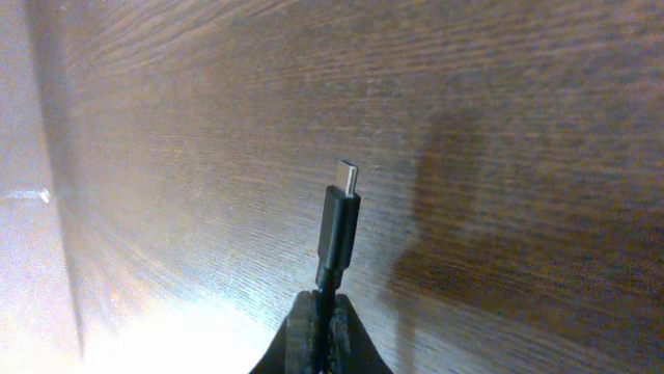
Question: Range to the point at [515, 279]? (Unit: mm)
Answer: 72mm

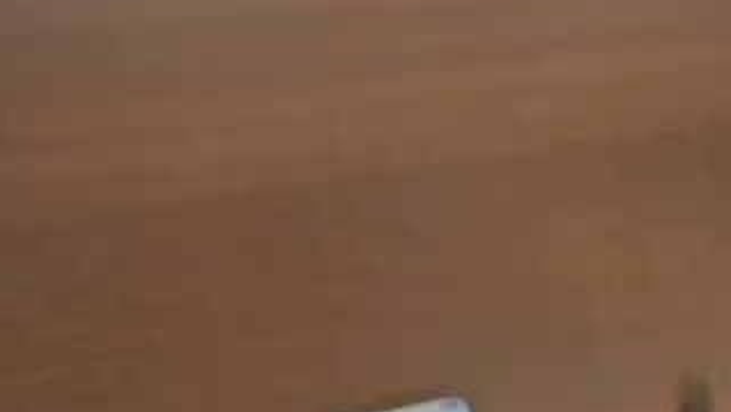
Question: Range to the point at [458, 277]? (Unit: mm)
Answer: 378mm

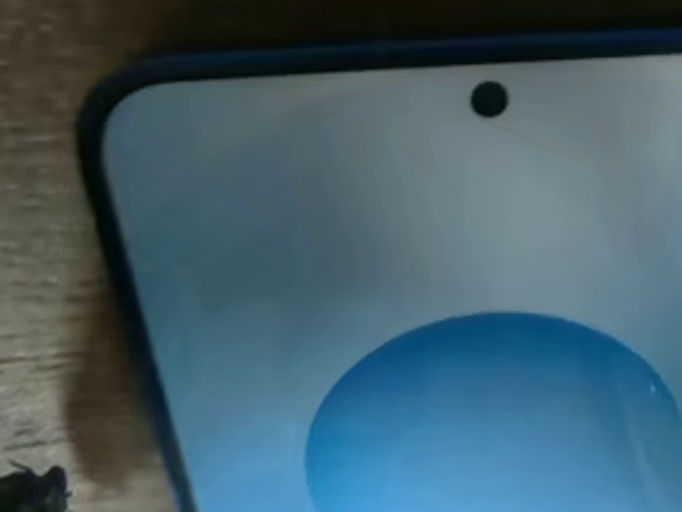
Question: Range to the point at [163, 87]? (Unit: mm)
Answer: 72mm

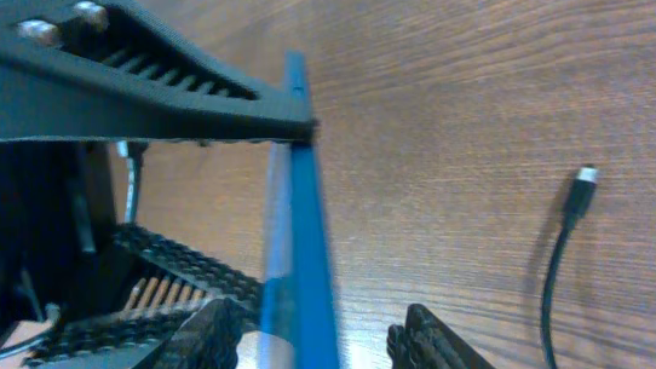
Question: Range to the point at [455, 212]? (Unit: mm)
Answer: 244mm

